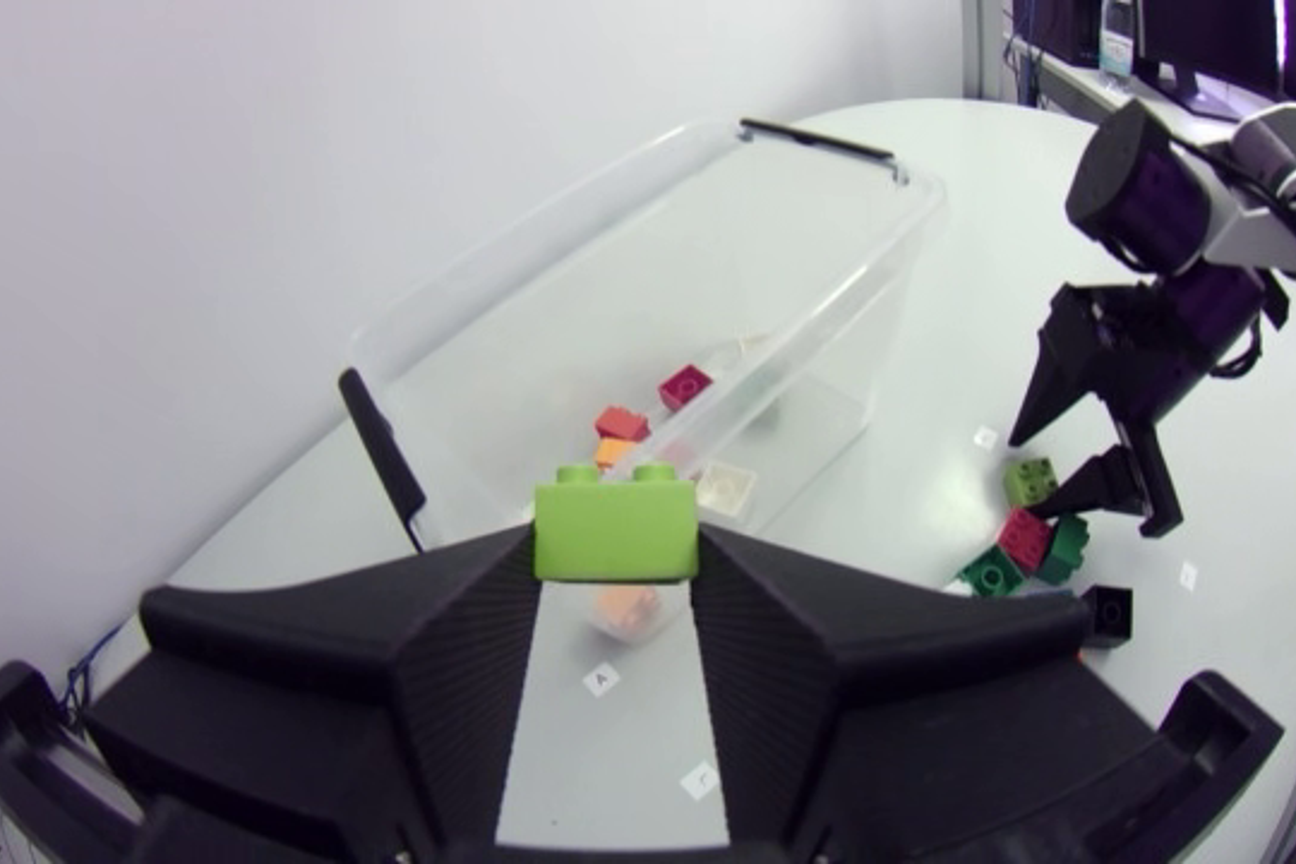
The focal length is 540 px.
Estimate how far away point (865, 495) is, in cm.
31.3
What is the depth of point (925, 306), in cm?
40.2
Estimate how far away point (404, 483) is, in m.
0.18
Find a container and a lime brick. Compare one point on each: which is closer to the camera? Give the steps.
Container: at (498, 272), depth ~ 29.6 cm
Lime brick: at (618, 522), depth ~ 10.1 cm
Compare the depths: 10.1 < 29.6
Closer to the camera: lime brick
